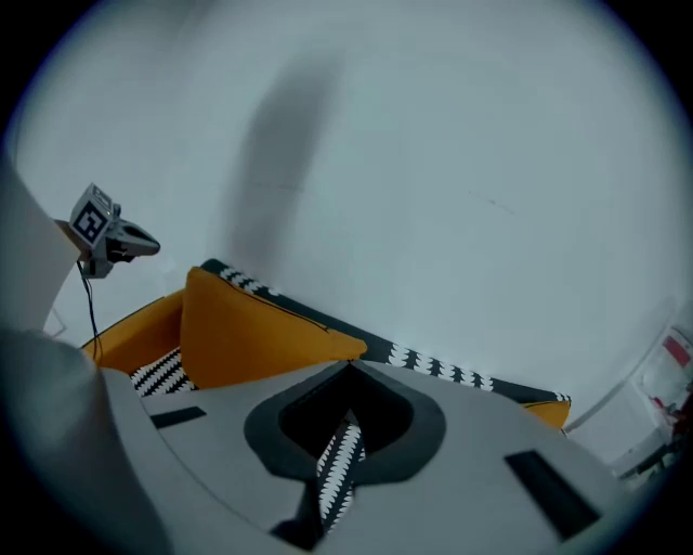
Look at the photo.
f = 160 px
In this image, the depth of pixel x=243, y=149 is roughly 30.8 centimetres.
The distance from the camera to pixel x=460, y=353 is 31.8 centimetres.
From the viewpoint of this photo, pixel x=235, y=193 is 36.9 centimetres away.
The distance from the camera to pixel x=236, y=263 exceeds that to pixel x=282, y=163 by 17.9 centimetres.
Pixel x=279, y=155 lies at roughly 28.9 centimetres from the camera.
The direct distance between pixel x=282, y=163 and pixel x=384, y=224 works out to 26.1 centimetres.
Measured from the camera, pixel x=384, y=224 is 28.2 centimetres away.
